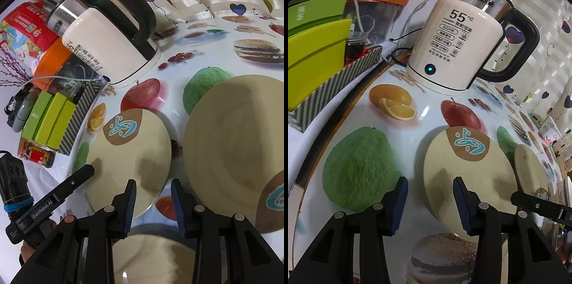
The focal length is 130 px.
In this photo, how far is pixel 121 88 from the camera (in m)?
0.274

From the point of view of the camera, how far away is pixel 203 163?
0.106 m

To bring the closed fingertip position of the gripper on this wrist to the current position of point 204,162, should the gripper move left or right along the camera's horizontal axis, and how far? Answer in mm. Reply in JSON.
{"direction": "right", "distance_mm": 43}

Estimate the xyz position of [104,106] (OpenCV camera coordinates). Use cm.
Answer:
(-8.4, -8.0, 28.4)

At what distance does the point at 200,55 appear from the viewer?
17.7 centimetres

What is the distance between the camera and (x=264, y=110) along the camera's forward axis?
0.280ft

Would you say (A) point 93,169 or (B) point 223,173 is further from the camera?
(A) point 93,169

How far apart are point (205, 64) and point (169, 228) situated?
223 mm

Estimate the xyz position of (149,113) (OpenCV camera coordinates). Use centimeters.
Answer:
(0.8, -3.5, 16.3)

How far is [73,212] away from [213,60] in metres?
0.376

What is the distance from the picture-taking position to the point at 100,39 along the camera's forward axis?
17.2 cm

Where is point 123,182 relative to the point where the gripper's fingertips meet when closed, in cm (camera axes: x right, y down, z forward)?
(-3.3, 0.7, 3.2)

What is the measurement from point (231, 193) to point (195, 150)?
1.99 inches

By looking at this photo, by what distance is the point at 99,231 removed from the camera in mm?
56

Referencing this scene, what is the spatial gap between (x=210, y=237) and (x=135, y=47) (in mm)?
273

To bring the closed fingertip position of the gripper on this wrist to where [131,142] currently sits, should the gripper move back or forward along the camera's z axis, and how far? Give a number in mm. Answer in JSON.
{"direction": "forward", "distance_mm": 47}

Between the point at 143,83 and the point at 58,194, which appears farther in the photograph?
the point at 143,83

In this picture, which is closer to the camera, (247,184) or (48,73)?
(247,184)

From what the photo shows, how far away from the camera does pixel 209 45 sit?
0.570ft

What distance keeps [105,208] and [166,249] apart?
74mm

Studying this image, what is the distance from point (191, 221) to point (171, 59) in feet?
0.839

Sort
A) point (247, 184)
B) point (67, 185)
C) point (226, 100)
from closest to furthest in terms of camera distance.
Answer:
point (247, 184)
point (226, 100)
point (67, 185)

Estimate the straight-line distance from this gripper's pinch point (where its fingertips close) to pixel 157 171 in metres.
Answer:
0.015

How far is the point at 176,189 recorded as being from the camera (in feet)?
0.317

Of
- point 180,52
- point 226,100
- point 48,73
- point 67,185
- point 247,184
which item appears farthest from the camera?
point 48,73

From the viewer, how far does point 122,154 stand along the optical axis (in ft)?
0.582

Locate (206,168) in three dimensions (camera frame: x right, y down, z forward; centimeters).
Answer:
(5.4, 2.2, 10.3)
